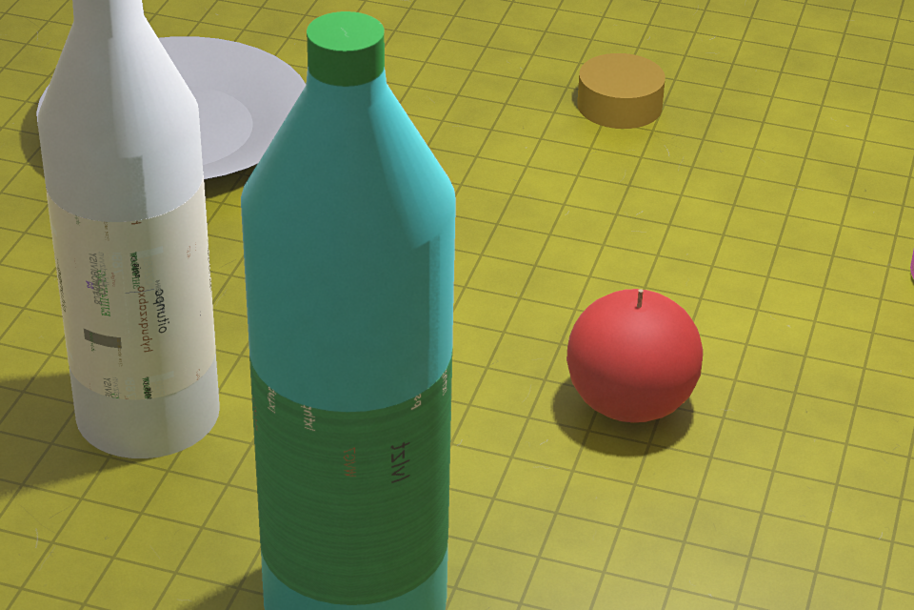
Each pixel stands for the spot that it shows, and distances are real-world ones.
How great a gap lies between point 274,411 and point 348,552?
0.255 ft

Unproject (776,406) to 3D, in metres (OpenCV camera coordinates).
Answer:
(0.172, 0.055, 1.085)

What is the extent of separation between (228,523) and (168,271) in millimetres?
131

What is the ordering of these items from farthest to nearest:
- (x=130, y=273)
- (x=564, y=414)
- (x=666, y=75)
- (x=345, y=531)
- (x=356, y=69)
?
(x=666, y=75) → (x=564, y=414) → (x=130, y=273) → (x=345, y=531) → (x=356, y=69)

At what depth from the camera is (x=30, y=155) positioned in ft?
4.14

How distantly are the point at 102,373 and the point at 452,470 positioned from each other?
0.608 feet

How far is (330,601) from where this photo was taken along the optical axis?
0.91 meters

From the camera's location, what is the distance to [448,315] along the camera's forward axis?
84.8 cm

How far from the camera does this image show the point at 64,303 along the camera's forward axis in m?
1.00

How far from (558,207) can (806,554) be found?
1.036 ft

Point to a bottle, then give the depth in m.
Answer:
(350,339), 0.815 m

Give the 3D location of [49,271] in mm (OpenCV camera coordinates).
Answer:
(-237, -20, 1168)

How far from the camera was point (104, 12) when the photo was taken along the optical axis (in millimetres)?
908

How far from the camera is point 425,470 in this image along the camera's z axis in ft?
2.88

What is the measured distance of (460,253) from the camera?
3.904ft

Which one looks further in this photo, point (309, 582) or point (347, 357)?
point (309, 582)

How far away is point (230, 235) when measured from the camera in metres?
1.20

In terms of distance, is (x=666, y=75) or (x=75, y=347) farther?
(x=666, y=75)
